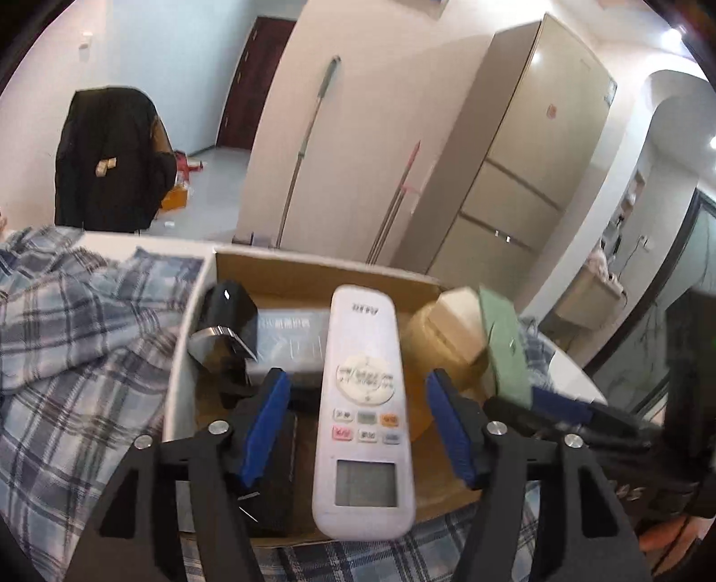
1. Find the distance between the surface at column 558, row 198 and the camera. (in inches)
38.3 inches.
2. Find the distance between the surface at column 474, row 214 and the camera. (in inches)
40.5 inches.
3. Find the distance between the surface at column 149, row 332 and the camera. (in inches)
5.8 inches.
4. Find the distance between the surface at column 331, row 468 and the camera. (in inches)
3.5 inches.
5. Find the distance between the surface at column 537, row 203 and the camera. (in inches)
39.0 inches.
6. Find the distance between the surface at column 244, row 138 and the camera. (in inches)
130.9 inches.
